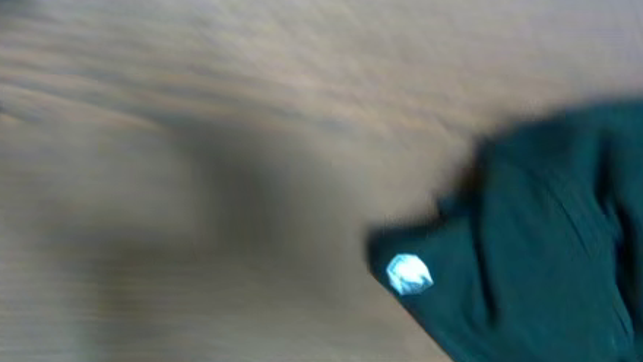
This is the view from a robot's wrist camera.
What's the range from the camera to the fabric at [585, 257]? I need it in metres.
0.267
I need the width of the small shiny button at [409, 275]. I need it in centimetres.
2.0
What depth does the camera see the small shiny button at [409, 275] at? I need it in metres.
0.250
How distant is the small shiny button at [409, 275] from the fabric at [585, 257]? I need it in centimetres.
10.6
